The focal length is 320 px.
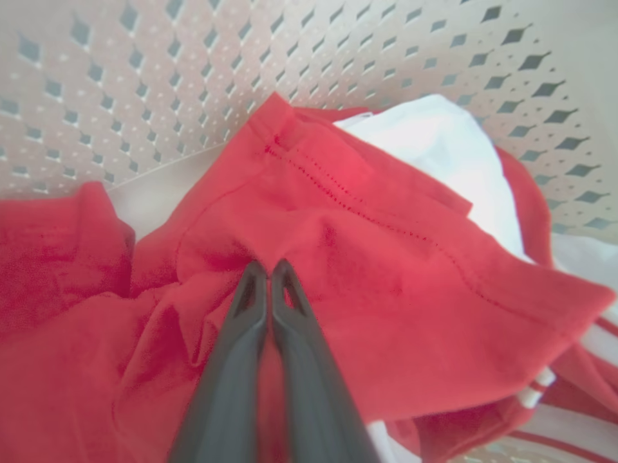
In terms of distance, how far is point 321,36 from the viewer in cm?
13.0

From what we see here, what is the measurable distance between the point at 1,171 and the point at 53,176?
0.022 meters

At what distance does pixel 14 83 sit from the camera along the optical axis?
80mm

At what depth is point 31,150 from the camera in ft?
0.351

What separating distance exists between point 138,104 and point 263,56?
0.181 ft

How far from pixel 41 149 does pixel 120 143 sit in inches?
1.26

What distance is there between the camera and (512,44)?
0.122 m

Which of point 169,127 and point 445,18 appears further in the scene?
point 169,127

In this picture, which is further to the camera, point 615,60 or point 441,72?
point 441,72

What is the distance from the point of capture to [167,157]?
0.536 ft

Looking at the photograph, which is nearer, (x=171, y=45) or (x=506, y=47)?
(x=171, y=45)

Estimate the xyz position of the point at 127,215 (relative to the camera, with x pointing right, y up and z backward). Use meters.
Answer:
(-0.094, 0.009, -0.154)

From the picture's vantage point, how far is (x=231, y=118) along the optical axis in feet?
0.530

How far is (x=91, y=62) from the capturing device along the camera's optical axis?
0.091 metres

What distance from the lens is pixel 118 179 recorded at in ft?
0.511

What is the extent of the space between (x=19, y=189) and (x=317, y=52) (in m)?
0.142

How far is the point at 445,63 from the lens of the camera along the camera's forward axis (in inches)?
5.34

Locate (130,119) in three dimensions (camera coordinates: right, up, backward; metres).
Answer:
(-0.075, 0.047, -0.126)

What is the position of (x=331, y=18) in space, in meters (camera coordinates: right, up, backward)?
(0.009, 0.082, -0.124)

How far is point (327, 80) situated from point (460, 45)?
0.180ft

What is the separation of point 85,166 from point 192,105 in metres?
0.058
